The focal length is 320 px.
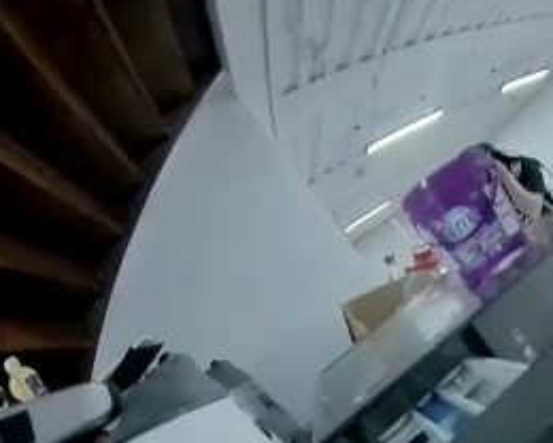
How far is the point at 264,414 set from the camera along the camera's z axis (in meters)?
1.165

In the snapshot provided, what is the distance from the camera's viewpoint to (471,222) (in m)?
0.416

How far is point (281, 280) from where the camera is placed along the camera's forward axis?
1.723 meters

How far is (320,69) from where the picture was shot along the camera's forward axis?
2785 mm

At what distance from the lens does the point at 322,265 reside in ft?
5.708

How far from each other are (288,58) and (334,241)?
148.6 centimetres

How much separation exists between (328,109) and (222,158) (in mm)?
1634

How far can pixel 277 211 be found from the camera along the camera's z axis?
1865 millimetres

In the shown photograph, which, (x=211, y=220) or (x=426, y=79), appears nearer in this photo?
(x=211, y=220)

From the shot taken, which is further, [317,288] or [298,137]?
[298,137]

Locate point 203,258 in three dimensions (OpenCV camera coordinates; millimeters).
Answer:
(-371, 174, 1788)

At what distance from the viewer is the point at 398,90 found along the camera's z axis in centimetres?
365.0

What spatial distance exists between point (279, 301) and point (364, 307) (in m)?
0.487

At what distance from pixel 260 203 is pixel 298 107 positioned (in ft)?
4.833

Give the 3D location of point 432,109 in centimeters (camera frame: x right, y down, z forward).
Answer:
(198.9, -169.1, 437.9)

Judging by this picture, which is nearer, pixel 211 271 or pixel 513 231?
pixel 513 231

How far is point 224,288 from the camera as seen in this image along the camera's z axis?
5.666 feet

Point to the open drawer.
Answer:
(445, 405)
